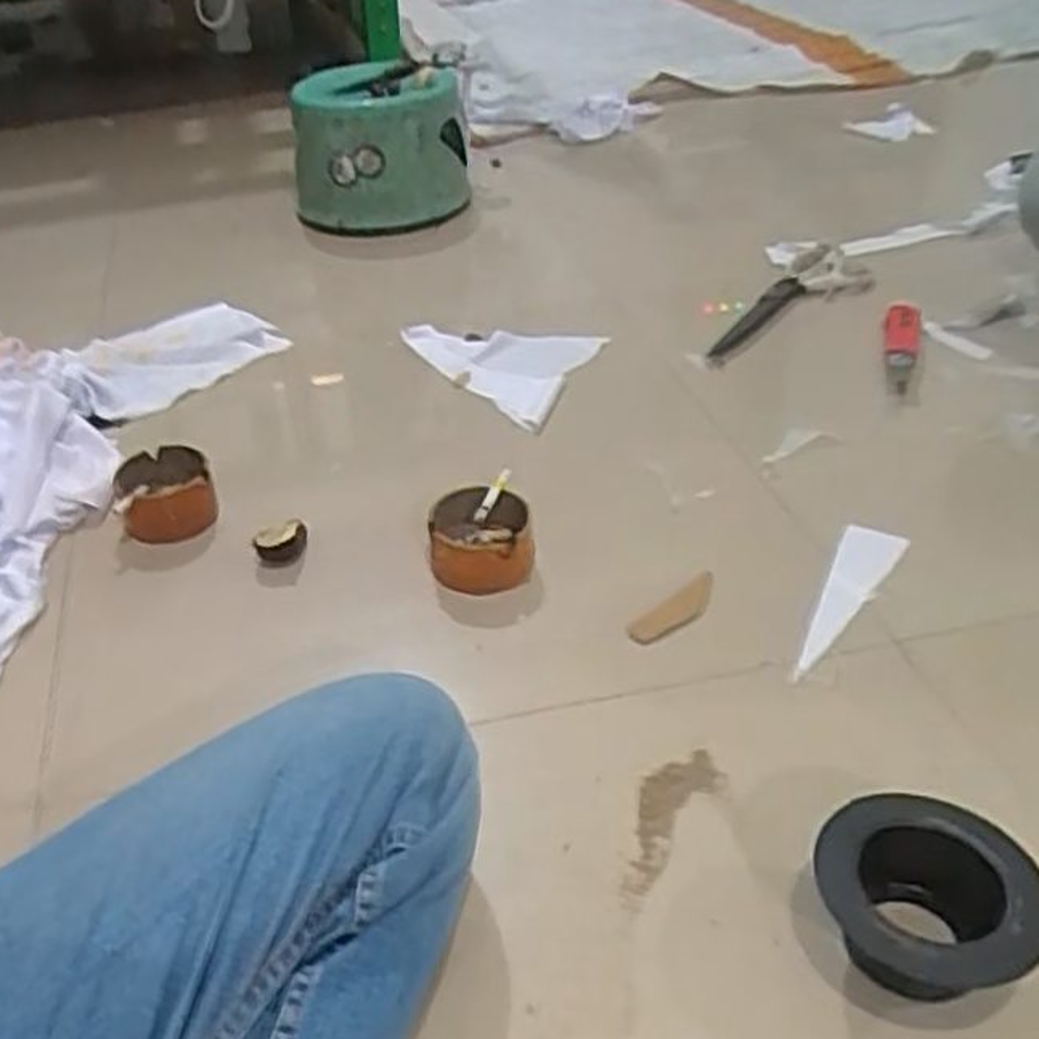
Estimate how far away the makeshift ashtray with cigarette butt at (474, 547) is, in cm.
84.4
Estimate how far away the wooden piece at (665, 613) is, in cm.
78.7
